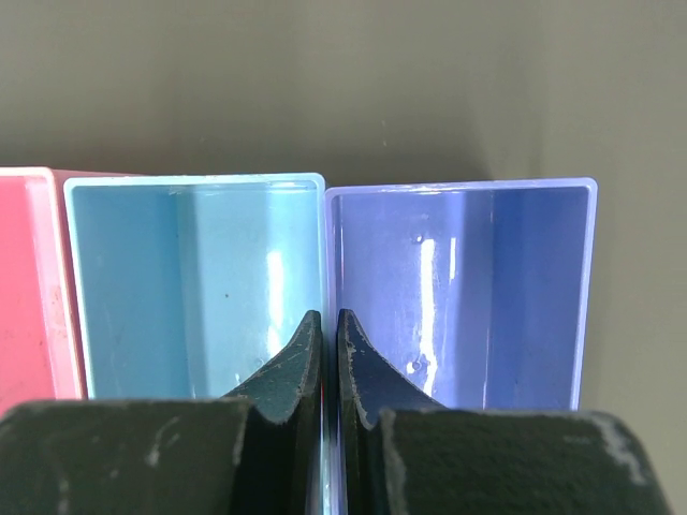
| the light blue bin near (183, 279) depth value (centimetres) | 17.7 |
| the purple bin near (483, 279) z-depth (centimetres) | 18.0 |
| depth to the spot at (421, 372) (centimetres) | 19.1 |
